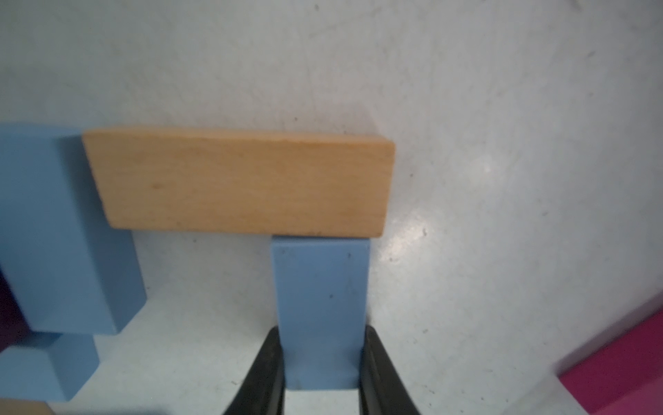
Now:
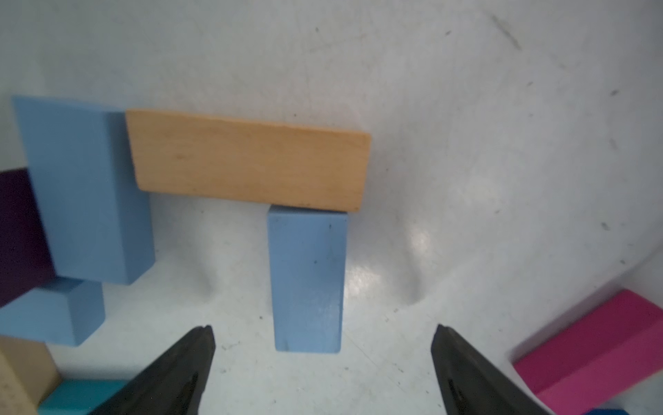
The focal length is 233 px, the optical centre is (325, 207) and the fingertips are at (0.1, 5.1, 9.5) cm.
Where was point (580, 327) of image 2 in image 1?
[639, 335]
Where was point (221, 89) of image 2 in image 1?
[202, 95]
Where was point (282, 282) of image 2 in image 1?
[294, 321]
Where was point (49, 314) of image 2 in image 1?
[31, 372]
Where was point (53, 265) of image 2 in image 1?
[25, 320]
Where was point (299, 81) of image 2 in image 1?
[298, 75]
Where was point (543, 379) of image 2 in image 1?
[597, 395]
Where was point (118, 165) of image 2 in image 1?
[82, 202]
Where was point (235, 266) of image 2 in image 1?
[238, 298]
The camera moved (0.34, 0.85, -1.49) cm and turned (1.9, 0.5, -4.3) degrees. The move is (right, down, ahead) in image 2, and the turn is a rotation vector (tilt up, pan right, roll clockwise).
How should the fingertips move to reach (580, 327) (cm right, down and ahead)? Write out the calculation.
Same point in image 1: (639, 335)
Lens distortion: small
Corrected for the turn = (639, 335) rotated by (-1.9, -0.5, 4.3) degrees = (629, 367)
Shift in x = 629 - 580 = 49 px
Pixels from centre = 629 - 325 = 304 px
Depth = (focal length × move right - pixels from centre × move ahead) / shift = (233 × 0.34 - 304 × (-1.49)) / 49 = (79.22 - (-452.96)) / 49 = 532.18 / 49 = 10.9 cm
Right of the camera ≈ 12.0 cm
Down from the camera ≈ 5.3 cm
Offset = (right, down, depth) - fingertips = (12.0, 5.3, 10.9) - (0.1, 5.1, 9.5) = (11.9, 0.2, 1.4) cm
Would closing now pinch that exact spot? no
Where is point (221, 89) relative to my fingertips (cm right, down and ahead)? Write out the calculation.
Same point in image 1: (202, 95)
Lens distortion: small
Corrected for the turn = (202, 95) rotated by (-1.9, -0.5, 4.3) degrees = (210, 95)
Shift in x = 210 - 221 = -11 px
Pixels from centre = 210 - 325 = -115 px
Depth = (focal length × move right - pixels from centre × move ahead) / shift = (233 × 0.34 - (-115) × (-1.49)) / (-11) = (79.22 - 171.35) / (-11) = -92.13 / (-11) = 8.4 cm
Right of the camera ≈ -3.8 cm
Down from the camera ≈ -3.9 cm
Offset = (right, down, depth) - fingertips = (-3.8, -3.9, 8.4) - (0.1, 5.1, 9.5) = (-3.9, -9.0, -1.1) cm
Would closing now pinch that exact spot? no
